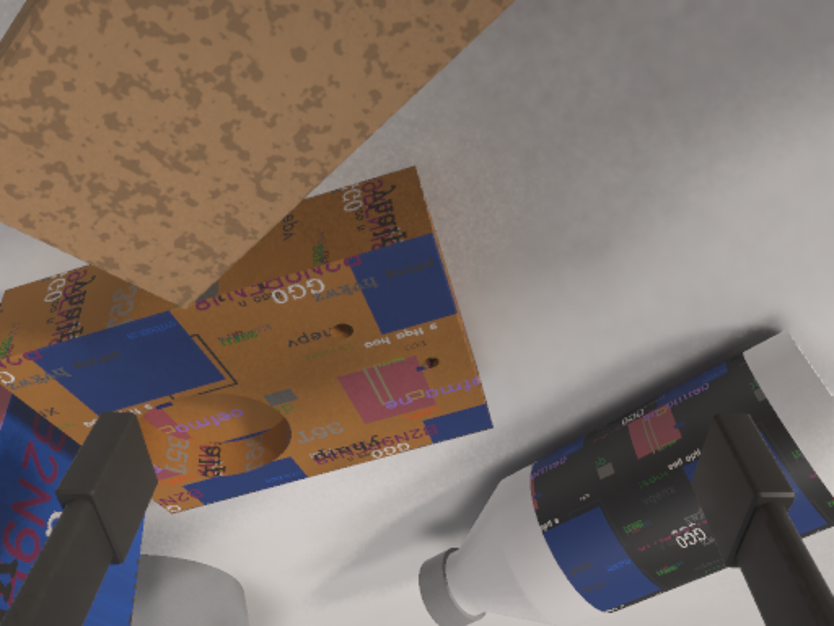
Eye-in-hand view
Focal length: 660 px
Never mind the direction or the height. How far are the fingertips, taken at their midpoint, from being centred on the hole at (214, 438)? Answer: Approx. 0.071 m
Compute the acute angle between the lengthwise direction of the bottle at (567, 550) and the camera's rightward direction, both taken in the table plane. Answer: Approx. 41 deg
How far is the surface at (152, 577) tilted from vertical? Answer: Approx. 10 deg
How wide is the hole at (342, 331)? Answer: Approx. 0.005 m
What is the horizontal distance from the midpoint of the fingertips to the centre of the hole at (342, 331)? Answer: Approx. 0.018 m
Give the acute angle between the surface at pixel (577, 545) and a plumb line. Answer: Approx. 30 deg
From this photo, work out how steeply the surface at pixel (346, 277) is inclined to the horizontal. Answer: Approx. 0 deg
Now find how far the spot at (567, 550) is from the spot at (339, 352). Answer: Approx. 0.118 m
